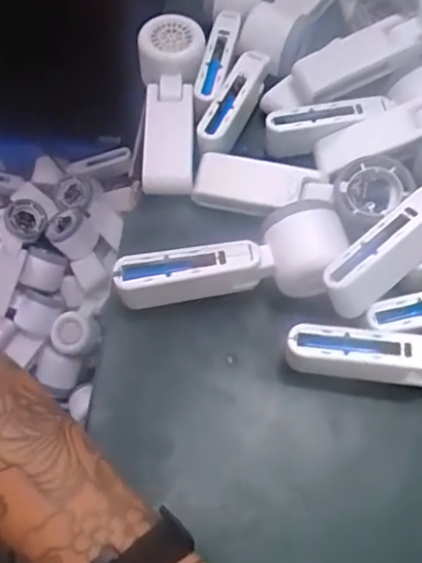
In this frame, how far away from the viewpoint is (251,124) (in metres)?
0.491

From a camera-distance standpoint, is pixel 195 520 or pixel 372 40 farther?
pixel 372 40

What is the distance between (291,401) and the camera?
415mm

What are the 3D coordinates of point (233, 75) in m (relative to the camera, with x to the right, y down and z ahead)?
(0.018, -0.168, 0.472)

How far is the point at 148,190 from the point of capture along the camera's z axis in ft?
1.523

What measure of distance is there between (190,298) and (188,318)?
1.6 cm

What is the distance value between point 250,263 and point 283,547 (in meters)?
0.176

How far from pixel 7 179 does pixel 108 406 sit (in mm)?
575

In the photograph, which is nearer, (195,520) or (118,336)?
(195,520)

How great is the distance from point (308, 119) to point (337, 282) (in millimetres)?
152

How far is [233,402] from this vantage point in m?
0.413

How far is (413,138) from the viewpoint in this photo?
43.2 cm

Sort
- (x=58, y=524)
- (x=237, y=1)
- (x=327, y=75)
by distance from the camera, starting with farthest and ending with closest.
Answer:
(x=237, y=1) → (x=327, y=75) → (x=58, y=524)

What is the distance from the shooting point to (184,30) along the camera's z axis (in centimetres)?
47.1

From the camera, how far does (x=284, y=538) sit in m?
0.371

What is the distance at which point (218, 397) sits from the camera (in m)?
0.414

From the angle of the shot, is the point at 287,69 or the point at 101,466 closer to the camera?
the point at 101,466

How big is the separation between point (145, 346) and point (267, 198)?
5.62 inches

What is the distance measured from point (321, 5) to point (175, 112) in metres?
0.195

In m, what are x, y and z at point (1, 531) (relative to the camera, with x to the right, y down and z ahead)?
(-0.111, 0.131, 0.327)

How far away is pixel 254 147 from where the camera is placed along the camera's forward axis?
19.83 inches

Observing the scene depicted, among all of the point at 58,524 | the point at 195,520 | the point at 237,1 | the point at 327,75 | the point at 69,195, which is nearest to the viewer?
the point at 58,524

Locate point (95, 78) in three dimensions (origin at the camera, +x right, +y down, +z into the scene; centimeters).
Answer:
(-16.1, -28.3, 81.0)
